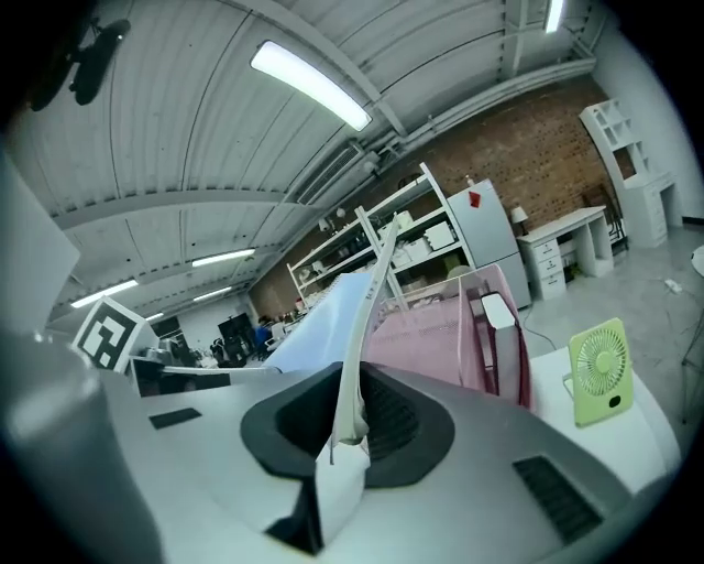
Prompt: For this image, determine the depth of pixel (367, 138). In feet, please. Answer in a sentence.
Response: The range from the camera to pixel (367, 138) is 6.3 feet.

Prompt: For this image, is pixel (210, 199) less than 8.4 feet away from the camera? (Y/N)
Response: Y

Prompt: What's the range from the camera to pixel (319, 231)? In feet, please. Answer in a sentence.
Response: Pixel (319, 231) has a depth from the camera of 11.3 feet.

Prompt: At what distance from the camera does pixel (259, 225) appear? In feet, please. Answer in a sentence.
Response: The scene depth at pixel (259, 225) is 10.0 feet.

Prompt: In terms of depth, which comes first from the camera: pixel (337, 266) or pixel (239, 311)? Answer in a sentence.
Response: Looking at pixel (337, 266) and pixel (239, 311), what sits nearer the lens is pixel (337, 266).

